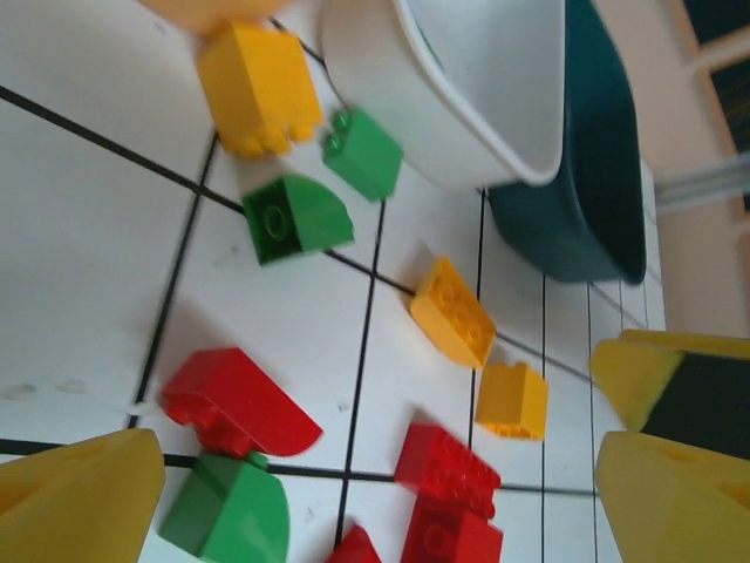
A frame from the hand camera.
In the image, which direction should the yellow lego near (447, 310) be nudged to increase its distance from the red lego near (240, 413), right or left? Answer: Right.
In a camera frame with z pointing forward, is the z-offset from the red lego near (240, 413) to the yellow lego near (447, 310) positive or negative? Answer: Positive.
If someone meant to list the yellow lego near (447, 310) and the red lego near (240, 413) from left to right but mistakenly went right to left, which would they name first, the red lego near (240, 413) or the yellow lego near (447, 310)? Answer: The yellow lego.
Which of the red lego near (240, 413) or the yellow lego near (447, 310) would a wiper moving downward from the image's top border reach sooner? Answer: The yellow lego.
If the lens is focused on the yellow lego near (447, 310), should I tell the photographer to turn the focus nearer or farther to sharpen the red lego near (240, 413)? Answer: Nearer.
